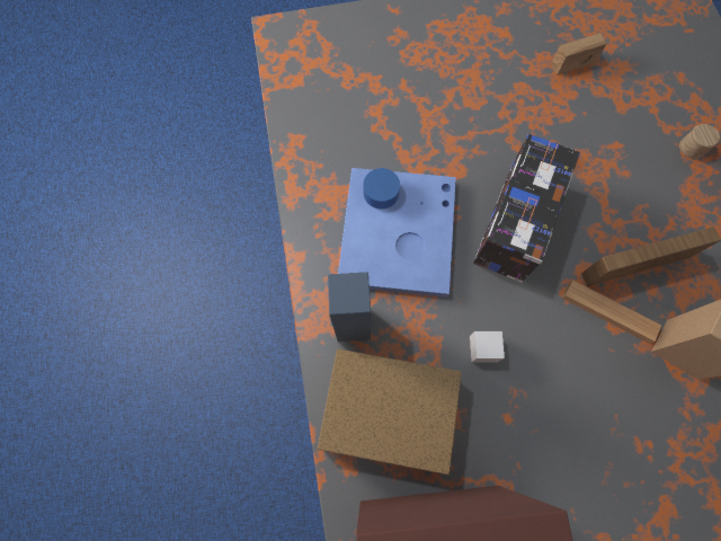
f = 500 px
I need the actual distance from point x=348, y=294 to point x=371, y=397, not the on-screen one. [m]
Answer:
0.129
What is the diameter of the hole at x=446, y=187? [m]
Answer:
0.013
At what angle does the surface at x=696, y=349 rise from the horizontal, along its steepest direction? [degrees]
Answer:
90
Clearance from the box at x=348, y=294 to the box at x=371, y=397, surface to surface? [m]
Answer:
0.018
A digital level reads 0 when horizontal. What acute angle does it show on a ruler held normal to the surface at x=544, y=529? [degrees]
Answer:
90
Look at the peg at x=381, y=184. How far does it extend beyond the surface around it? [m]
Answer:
0.023
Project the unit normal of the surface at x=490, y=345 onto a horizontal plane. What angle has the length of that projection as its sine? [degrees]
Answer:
0
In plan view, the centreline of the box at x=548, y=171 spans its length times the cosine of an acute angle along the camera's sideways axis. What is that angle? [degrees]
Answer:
66
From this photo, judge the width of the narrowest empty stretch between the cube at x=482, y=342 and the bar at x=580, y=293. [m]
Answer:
0.100
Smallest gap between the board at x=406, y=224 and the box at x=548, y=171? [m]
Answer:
0.030
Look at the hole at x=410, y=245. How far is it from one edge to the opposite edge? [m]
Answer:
0.038
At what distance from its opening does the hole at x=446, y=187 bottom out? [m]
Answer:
0.009
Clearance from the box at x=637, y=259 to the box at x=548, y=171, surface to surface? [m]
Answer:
0.066
